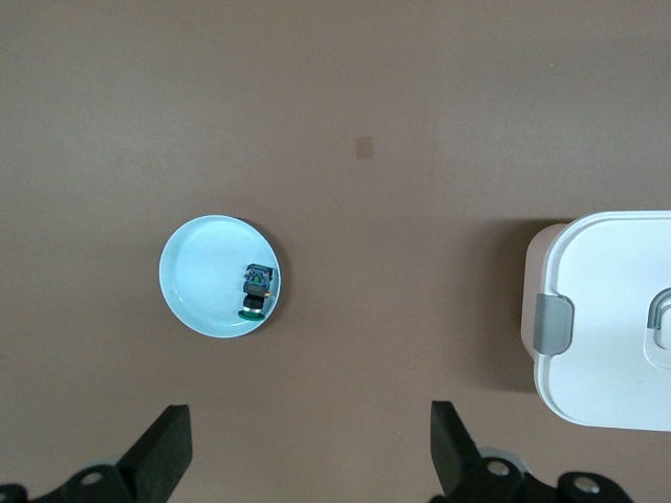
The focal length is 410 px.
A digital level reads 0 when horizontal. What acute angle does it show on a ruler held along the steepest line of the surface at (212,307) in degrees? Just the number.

1

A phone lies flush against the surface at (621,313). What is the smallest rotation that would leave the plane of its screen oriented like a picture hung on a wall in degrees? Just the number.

89

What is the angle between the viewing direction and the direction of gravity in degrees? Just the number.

11

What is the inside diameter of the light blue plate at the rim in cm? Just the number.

16

